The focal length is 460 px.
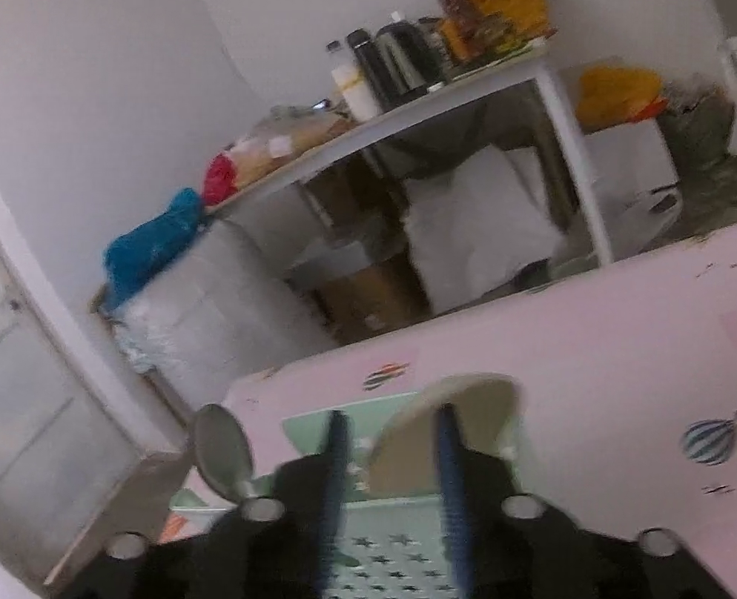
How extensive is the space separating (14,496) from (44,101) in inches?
62.55

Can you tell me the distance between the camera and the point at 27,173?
133.2cm

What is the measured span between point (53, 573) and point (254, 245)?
5.208 ft

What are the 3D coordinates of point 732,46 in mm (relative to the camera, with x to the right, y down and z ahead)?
(1559, -1127, 1268)

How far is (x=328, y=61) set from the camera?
218.2 cm

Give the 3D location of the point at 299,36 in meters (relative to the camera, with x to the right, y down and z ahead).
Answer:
(-0.382, -1.422, 2.158)

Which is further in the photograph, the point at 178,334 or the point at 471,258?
the point at 471,258

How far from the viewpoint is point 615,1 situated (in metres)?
1.492

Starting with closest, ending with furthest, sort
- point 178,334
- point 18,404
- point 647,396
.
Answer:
point 647,396 → point 178,334 → point 18,404

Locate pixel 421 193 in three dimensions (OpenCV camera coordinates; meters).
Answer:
(0.186, -0.378, 1.582)

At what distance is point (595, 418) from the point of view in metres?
0.303

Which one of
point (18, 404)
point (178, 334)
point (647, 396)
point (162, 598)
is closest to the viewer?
point (162, 598)

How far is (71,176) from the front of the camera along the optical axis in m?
1.496

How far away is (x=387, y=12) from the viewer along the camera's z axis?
6.261 feet

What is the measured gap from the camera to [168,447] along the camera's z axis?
1686 mm

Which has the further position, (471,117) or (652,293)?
(471,117)

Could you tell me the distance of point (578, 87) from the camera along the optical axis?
174.0 cm

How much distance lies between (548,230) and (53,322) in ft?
6.281

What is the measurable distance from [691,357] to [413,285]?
4.342 ft

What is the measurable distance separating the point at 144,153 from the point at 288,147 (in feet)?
3.459

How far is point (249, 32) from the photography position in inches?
88.77

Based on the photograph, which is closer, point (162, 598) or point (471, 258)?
point (162, 598)

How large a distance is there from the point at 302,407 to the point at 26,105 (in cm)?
180.5
